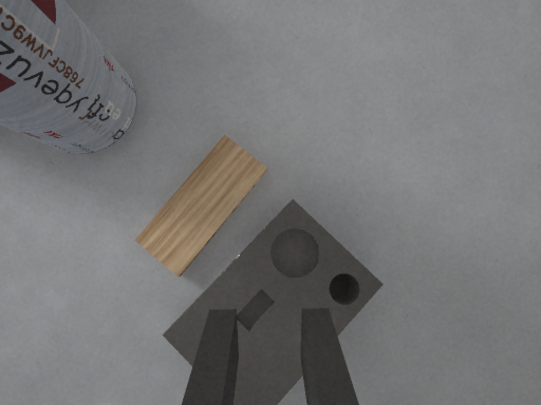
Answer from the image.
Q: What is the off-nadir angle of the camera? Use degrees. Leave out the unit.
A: 7
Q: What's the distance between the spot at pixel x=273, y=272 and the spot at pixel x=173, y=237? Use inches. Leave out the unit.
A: 2.5
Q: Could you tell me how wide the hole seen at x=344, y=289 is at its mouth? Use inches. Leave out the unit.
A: 0.6
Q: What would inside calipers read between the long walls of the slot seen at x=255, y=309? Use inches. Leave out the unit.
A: 0.4
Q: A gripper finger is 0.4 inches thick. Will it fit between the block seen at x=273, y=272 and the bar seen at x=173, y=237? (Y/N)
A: Y
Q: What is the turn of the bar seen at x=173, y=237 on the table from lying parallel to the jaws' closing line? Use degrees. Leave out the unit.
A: 51
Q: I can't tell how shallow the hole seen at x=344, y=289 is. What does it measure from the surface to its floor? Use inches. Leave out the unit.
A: 0.7
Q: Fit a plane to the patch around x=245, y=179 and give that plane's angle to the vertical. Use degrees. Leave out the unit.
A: 90
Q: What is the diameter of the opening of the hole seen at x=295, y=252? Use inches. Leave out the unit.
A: 1.0
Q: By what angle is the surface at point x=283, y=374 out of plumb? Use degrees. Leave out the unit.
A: 90
